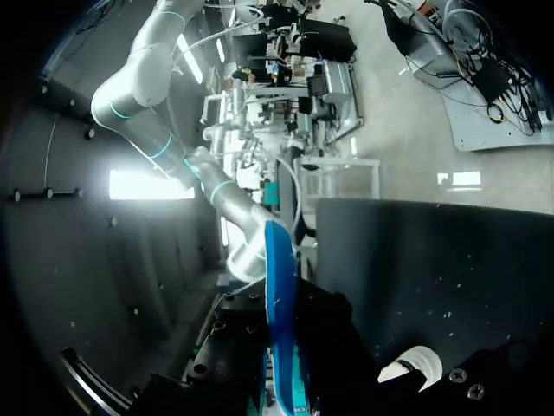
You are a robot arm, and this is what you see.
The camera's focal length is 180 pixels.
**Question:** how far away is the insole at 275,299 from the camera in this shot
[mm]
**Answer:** roughly 76mm

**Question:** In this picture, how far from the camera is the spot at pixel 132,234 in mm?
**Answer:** roughly 2140mm

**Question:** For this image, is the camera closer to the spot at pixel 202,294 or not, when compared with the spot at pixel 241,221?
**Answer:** no

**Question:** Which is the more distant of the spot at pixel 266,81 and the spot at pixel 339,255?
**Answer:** the spot at pixel 266,81

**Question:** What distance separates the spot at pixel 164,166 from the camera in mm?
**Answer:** roughly 432mm

